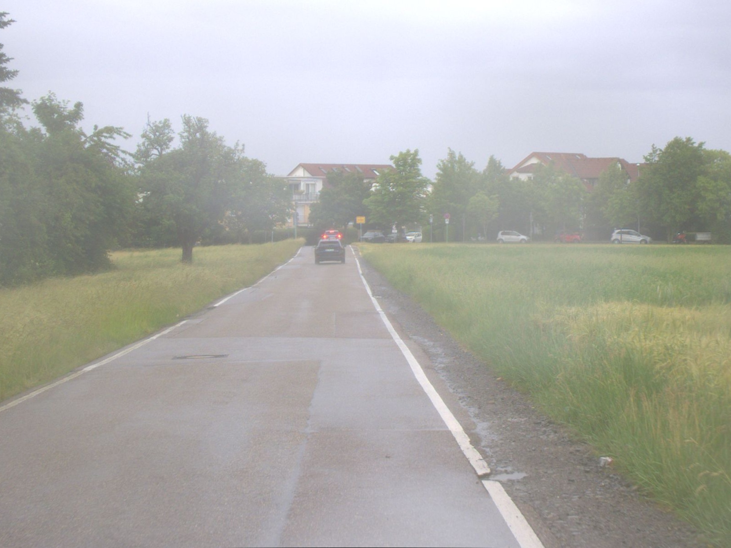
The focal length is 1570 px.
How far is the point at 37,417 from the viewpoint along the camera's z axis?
47.8 ft

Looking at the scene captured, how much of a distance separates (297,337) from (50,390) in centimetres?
812

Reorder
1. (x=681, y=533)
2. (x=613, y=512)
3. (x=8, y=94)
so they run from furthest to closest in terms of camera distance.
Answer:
(x=8, y=94)
(x=613, y=512)
(x=681, y=533)

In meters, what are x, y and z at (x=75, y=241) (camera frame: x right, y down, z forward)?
(-12.67, -1.42, 68.16)

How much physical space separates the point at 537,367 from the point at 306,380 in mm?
2796

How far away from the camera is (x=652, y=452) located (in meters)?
9.70

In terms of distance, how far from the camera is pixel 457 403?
14.7 m

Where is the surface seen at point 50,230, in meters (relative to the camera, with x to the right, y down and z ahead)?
(-11.93, -1.63, 59.16)

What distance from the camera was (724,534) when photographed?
24.8 feet

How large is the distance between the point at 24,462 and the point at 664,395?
4.66 meters

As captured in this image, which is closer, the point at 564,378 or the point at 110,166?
the point at 564,378

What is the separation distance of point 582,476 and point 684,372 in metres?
1.90

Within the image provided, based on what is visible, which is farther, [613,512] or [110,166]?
[110,166]

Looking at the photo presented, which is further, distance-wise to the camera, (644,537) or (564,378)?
(564,378)

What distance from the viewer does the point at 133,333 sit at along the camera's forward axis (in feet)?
89.7

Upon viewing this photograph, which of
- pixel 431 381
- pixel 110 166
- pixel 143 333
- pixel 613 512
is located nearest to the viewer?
pixel 613 512

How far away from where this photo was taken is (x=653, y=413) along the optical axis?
10691 millimetres

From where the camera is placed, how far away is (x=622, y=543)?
8.02m

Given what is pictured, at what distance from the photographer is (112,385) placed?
1779 cm

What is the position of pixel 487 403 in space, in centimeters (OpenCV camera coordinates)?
(114, 121, 1465)

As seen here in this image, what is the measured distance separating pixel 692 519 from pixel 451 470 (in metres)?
2.62

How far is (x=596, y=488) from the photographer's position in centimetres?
965

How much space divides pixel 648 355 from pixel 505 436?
1.30m
